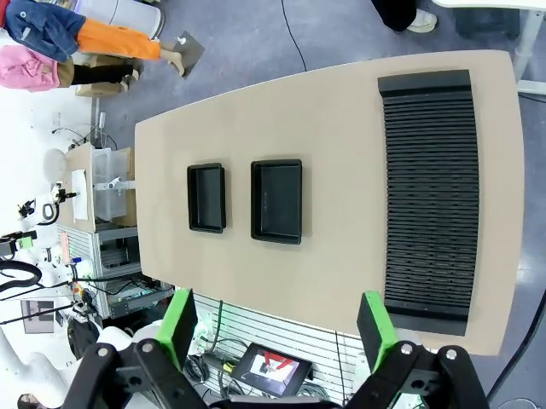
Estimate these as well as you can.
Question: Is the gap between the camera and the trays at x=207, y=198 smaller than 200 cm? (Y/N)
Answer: Y

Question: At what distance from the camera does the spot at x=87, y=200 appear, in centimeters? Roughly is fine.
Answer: 177

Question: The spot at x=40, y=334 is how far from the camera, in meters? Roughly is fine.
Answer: 2.33

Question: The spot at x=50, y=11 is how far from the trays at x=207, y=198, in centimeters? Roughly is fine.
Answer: 185

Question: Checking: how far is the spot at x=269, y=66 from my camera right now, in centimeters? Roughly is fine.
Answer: 171

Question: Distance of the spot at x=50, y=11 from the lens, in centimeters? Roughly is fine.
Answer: 128

